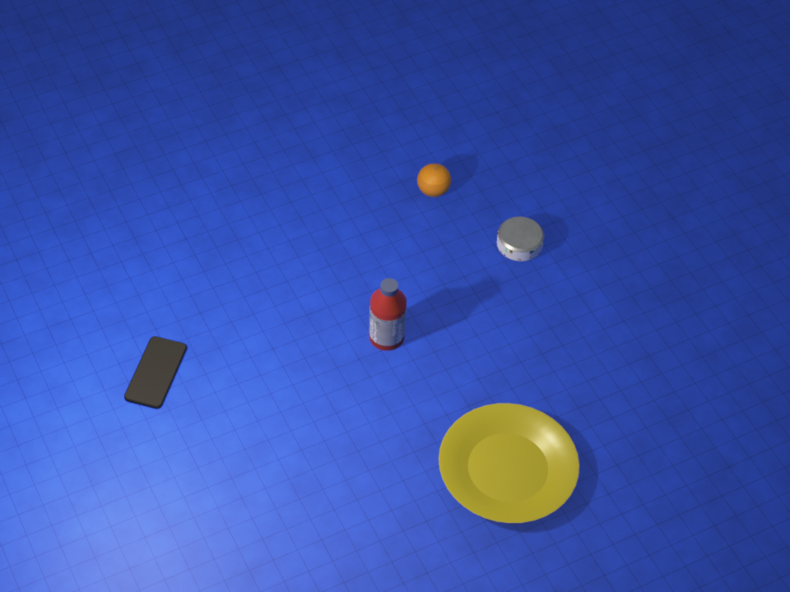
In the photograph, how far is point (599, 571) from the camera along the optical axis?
2.637m

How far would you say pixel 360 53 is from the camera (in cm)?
334.1

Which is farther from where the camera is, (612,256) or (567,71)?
(567,71)

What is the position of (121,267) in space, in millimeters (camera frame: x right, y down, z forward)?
(-495, -51, 2982)

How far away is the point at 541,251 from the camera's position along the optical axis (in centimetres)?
303.1

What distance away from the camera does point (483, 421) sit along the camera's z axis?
2789 mm

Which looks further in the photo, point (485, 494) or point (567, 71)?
point (567, 71)

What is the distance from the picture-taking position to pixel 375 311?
110.71 inches

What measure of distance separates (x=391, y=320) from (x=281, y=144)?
536 mm

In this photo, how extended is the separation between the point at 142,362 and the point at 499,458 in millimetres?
636

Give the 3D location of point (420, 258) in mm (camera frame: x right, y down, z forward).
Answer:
(47, -69, 3018)

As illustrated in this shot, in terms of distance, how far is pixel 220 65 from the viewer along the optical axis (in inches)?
130.14

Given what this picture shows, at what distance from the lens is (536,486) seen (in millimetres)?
2725

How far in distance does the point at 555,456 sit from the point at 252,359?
55.2 cm

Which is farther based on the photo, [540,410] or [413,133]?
[413,133]

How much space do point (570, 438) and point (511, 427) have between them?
0.335 feet

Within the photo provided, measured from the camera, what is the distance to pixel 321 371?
112.47 inches
